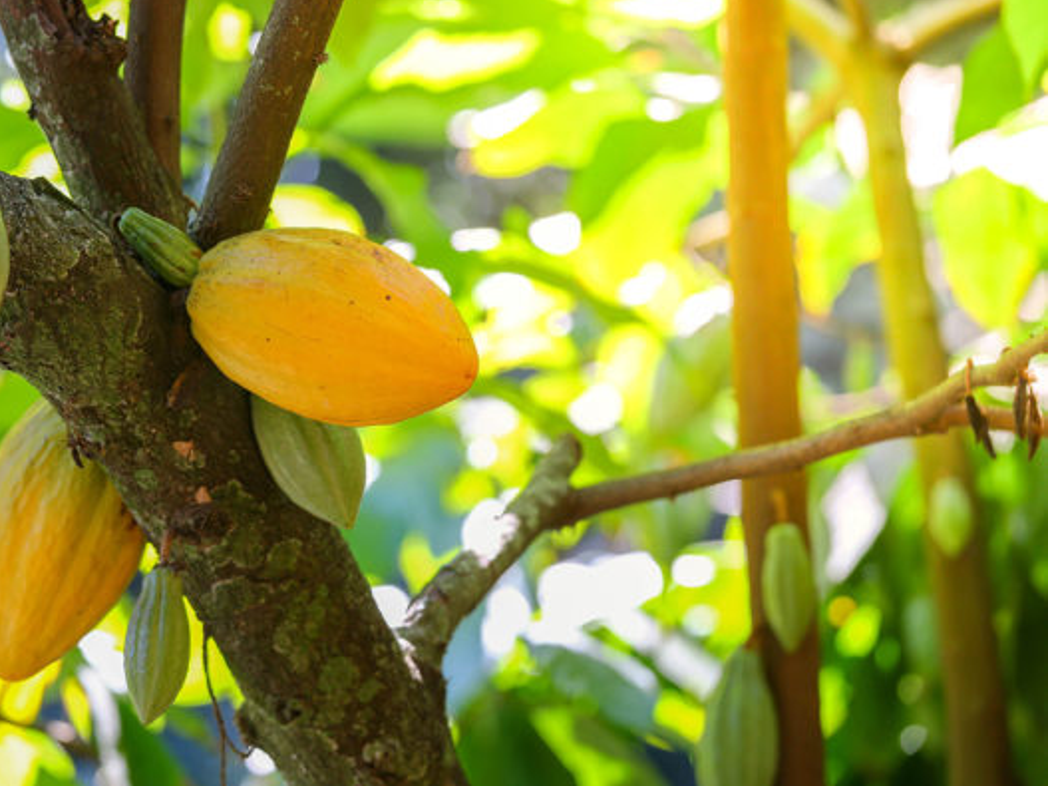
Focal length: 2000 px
I need the width of the tree branch @ x=488, y=564. Use feet. Format: JSON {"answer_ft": 0.1}
How far does the hanging pod @ x=44, y=548 lie from the point of view of this shot in feet? Format: JSON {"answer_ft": 4.0}
